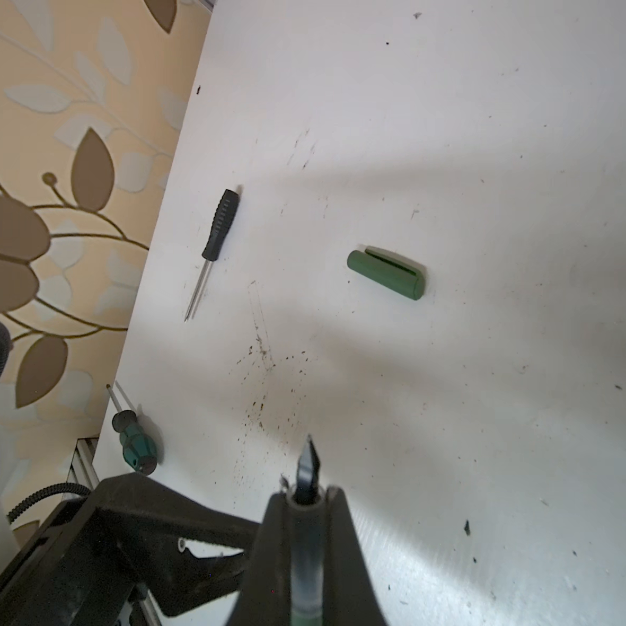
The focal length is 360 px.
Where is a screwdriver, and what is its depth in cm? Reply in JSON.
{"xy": [229, 200], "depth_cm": 37.5}
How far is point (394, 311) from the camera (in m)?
0.226
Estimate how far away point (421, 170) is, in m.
0.231
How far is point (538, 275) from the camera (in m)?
0.173
